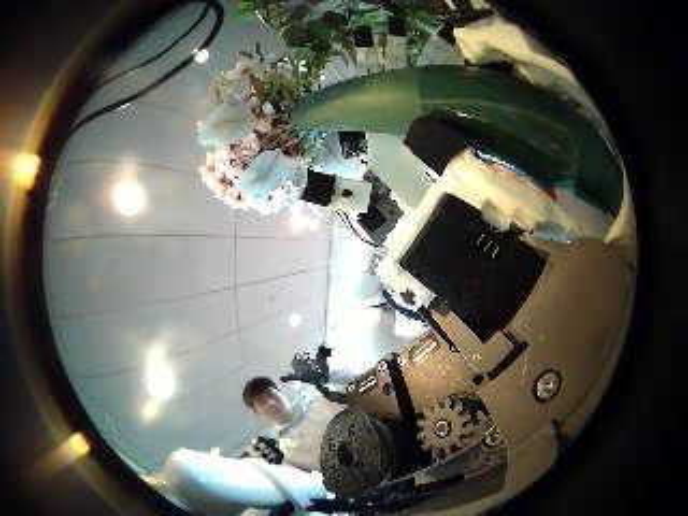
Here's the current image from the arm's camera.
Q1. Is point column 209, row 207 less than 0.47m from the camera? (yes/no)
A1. no

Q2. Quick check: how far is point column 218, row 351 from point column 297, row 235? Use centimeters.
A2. 176cm

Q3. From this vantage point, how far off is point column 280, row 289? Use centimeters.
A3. 207cm

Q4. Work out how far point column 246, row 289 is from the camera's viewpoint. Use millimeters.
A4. 1604mm

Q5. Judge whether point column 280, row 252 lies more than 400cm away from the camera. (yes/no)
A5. no

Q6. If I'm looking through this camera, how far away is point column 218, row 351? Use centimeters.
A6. 127cm

